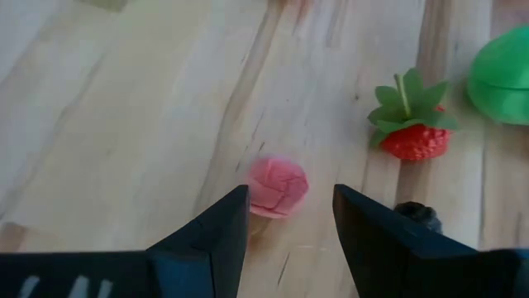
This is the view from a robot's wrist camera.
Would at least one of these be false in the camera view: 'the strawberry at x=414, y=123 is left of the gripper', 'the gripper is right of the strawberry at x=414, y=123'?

yes

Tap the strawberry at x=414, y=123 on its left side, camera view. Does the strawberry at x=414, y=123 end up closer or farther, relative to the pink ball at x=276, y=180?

farther

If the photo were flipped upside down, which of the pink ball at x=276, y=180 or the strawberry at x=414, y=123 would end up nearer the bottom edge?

the strawberry

